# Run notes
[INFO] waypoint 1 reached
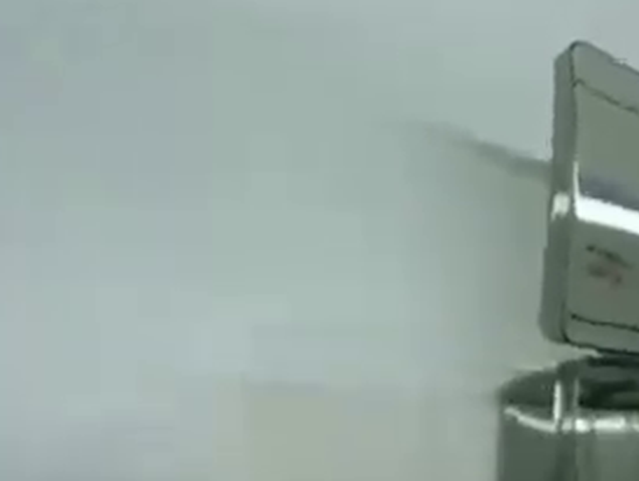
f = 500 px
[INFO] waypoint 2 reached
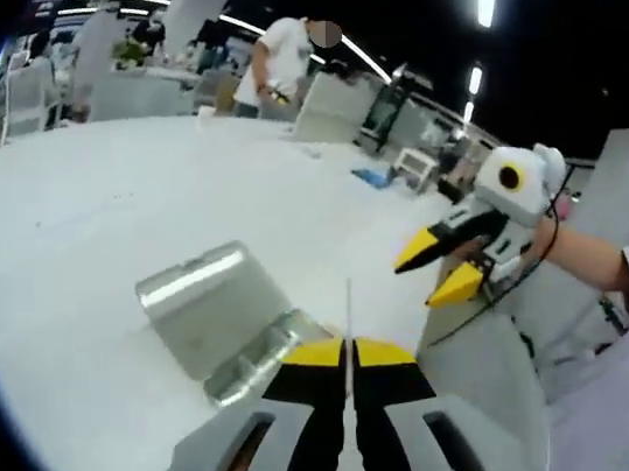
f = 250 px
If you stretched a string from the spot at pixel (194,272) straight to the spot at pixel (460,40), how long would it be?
about 459.2 cm
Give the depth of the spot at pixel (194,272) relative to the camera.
about 26.6 cm
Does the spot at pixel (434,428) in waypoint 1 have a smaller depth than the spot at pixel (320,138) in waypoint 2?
yes
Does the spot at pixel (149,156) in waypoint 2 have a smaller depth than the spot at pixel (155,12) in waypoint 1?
no
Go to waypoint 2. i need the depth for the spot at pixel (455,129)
about 454.5 cm
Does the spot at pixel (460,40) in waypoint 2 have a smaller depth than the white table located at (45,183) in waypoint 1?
no
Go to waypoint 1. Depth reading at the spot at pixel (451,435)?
about 17.0 cm
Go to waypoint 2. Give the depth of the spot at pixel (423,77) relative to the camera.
about 423.8 cm
